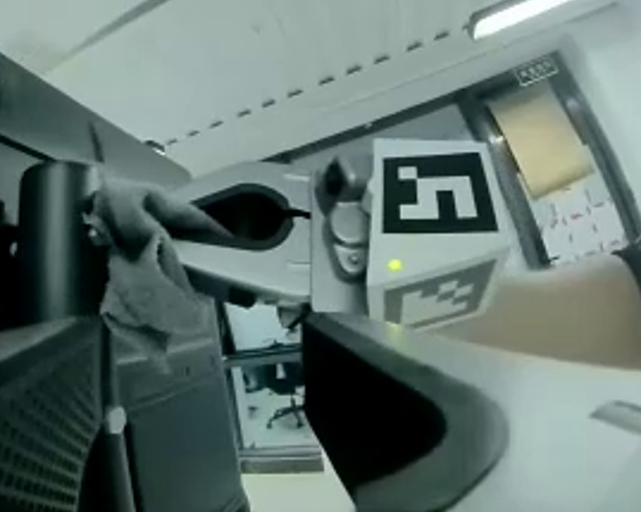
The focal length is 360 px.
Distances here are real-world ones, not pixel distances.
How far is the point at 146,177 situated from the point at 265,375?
3.414 m

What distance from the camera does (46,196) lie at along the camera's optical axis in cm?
14.8

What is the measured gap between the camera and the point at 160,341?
188mm

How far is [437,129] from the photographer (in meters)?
3.178

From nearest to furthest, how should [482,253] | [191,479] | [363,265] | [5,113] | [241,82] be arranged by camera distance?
[482,253] → [363,265] → [5,113] → [191,479] → [241,82]

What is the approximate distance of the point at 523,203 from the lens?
2956 millimetres

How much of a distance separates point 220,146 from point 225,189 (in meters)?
3.170

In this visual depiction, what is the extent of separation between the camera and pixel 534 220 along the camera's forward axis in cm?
294.0

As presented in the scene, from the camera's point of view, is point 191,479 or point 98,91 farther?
point 98,91

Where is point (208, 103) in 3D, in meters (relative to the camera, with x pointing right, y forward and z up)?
(-0.848, 2.557, 1.188)

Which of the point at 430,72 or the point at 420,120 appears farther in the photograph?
the point at 420,120

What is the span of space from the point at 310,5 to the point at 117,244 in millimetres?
2204

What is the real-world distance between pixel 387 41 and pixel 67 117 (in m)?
2.674

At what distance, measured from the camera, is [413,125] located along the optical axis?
3.229 m

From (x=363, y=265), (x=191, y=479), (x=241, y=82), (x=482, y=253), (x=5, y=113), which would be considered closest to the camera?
(x=482, y=253)

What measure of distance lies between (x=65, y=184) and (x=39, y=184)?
0.049ft

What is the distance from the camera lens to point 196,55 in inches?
75.93

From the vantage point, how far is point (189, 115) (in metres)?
2.651

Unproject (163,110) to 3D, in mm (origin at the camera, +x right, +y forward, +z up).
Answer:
(-1199, 2450, 1111)

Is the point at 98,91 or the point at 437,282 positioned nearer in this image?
the point at 437,282

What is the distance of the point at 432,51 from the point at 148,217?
3111 millimetres

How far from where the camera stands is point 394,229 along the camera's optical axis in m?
0.174

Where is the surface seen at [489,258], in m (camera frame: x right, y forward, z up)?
(0.074, 0.165, -0.003)
